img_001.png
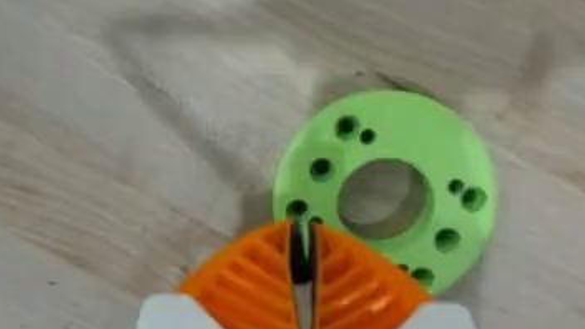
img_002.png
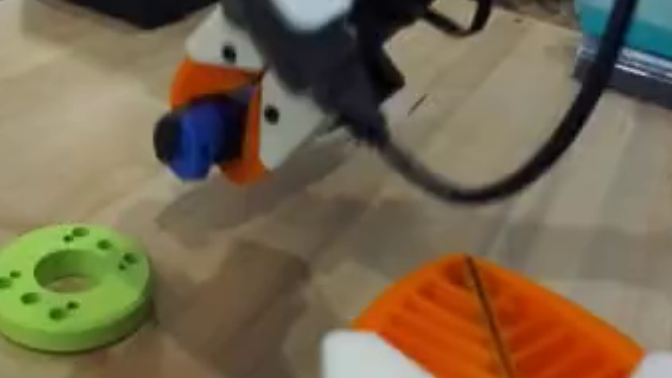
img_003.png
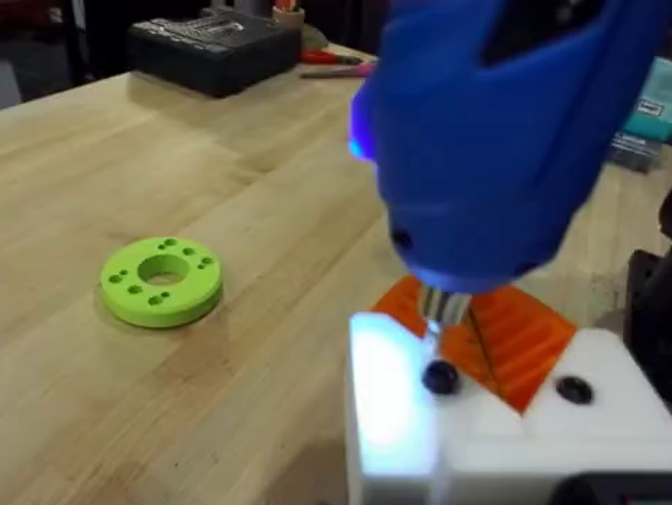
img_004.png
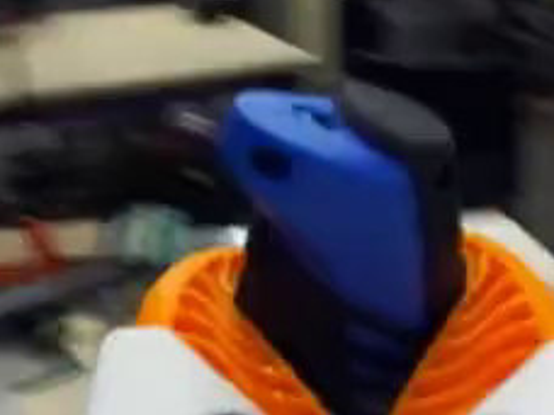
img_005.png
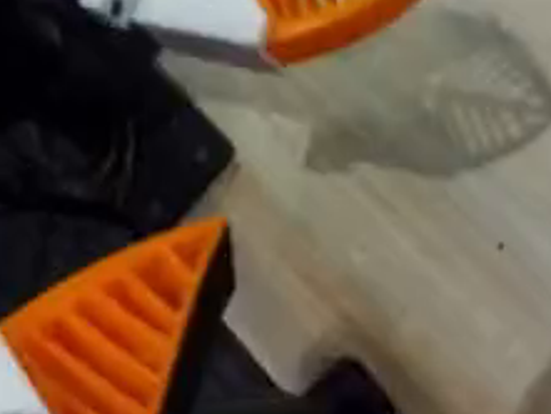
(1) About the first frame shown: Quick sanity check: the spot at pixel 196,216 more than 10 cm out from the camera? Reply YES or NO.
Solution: YES
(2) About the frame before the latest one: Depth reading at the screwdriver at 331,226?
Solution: About 15.3 cm from the camera.
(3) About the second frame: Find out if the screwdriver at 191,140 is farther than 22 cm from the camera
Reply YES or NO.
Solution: YES
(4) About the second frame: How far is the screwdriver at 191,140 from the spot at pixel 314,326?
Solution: Best guess: 12.5 cm.
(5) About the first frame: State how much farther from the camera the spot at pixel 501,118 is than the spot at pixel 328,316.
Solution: 9.1 cm behind.
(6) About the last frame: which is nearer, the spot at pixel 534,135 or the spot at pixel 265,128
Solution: Going with the spot at pixel 534,135.
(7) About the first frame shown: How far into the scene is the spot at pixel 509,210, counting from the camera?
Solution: Close to 25.8 cm.
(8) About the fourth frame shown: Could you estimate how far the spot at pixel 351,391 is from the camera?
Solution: About 15.9 cm.
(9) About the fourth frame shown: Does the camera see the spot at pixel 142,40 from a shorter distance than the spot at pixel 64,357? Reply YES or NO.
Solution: NO
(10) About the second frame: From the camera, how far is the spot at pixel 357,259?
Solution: Around 46.6 cm.
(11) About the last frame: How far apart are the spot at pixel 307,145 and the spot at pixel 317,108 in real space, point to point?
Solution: It's about 2.1 cm.
